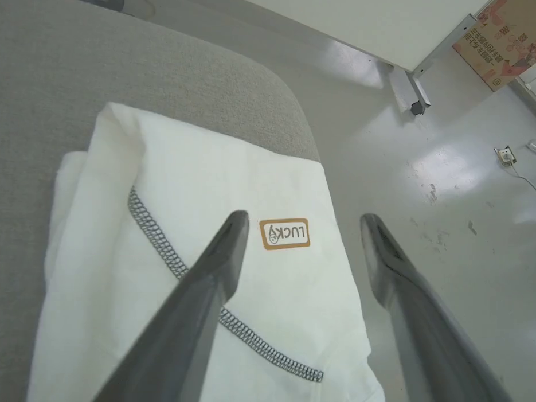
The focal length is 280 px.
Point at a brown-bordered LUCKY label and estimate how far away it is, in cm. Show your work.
Location: (285, 231)
Endpoints: (283, 219), (286, 248)
Apparent span = sqrt((286 - 283)^2 + (248 - 219)^2) = 29 px
Real span ≈ 2.0 cm
Distance from the camera = focal length * real span / apparent span = 280 * 2.0 / 29 = 19.3 cm
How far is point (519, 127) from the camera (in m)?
1.895
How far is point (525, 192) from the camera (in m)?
1.463
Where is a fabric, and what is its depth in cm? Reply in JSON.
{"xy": [38, 55], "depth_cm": 17.2}
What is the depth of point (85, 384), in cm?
12.2
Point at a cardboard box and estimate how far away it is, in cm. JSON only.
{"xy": [514, 35], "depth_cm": 179.4}
